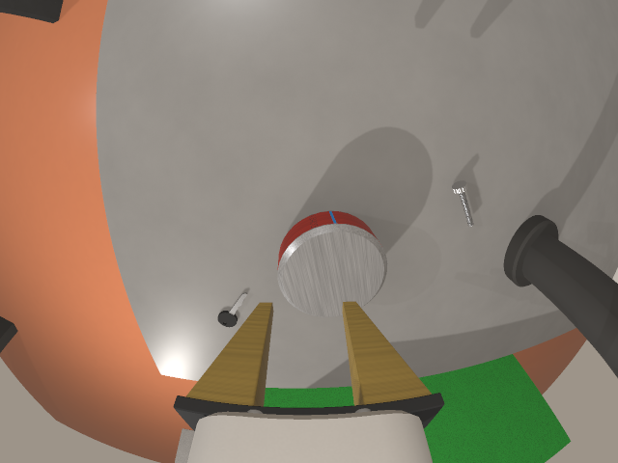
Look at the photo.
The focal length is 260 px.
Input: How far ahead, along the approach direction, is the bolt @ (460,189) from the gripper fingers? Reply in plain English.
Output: The approach depth from the fingertips to the bolt @ (460,189) is about 8.1 centimeters.
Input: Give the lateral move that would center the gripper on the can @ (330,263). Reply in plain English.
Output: The TCP must translate sideways to align with the can @ (330,263), by 1.7 centimeters to the right.
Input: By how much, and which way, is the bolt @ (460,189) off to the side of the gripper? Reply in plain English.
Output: The left/right displacement of the bolt @ (460,189) relative to the tool tip is 12.8 centimeters to the right.
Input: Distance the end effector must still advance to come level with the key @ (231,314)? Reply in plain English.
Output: The key @ (231,314) lies ahead of the gripper tips, along the gripper axis, by 7.5 centimeters.
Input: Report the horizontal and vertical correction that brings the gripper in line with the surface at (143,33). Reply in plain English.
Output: Lining the jaws up with the surface at (143,33) requires a translation of 12.9 centimeters to the left and 17.9 centimeters up.
